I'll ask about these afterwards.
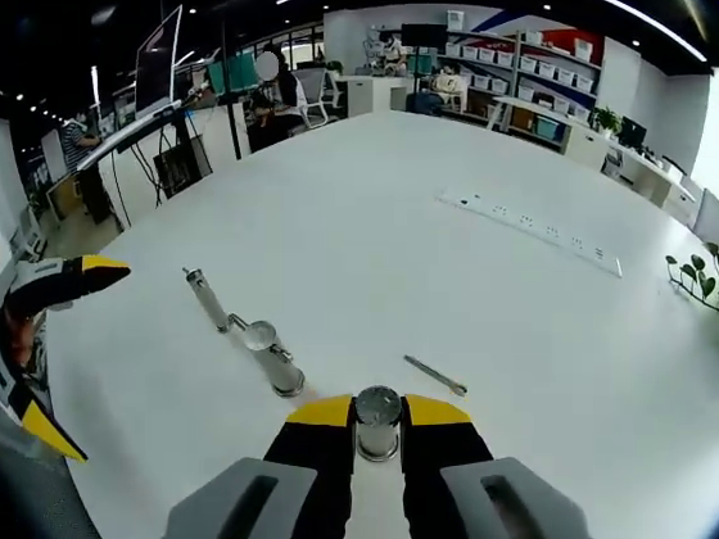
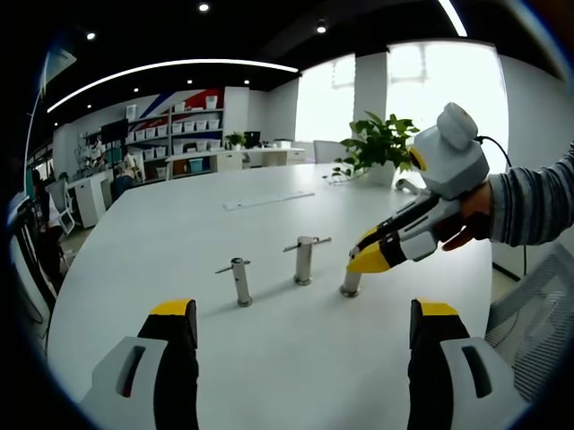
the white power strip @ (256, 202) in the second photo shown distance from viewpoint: 53.4 centimeters
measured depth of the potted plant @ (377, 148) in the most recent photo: 76.8 centimeters
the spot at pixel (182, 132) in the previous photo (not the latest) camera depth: 57.8 centimeters
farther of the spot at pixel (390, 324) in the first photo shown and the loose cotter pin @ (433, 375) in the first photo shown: The spot at pixel (390, 324) in the first photo shown
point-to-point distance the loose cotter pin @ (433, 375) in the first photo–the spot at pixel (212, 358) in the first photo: 17.6 centimeters
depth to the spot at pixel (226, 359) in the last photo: 13.4 centimeters
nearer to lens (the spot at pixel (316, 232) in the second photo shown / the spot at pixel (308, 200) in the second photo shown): The spot at pixel (316, 232) in the second photo shown
